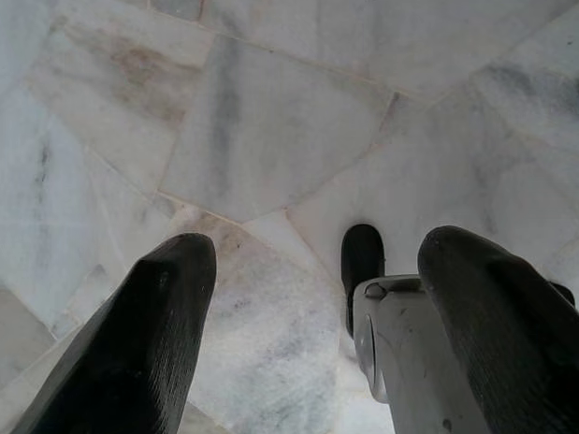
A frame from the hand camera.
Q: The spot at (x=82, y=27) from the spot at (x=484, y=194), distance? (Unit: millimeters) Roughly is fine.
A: Approximately 806 mm.
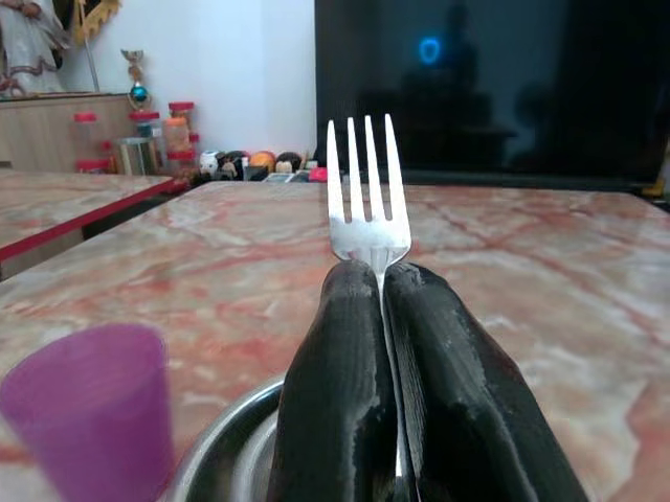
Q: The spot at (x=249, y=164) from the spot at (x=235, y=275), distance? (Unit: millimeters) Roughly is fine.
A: Approximately 1133 mm.
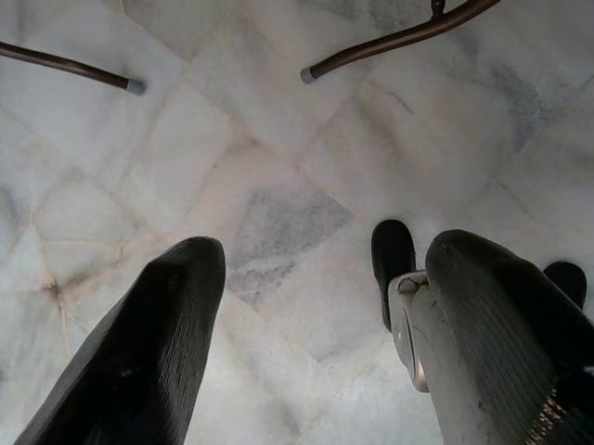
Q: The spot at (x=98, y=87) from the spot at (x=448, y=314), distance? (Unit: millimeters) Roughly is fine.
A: Approximately 809 mm.
